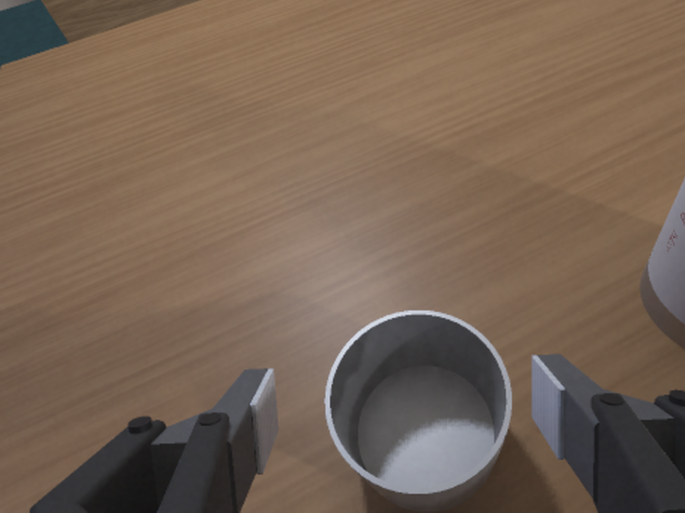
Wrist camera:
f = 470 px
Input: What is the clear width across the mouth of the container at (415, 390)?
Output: 62 mm
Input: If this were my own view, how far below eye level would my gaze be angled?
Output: 50°
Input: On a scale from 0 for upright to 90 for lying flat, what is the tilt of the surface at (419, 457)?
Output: 90°
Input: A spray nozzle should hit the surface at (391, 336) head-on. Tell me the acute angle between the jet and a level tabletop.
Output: 4°
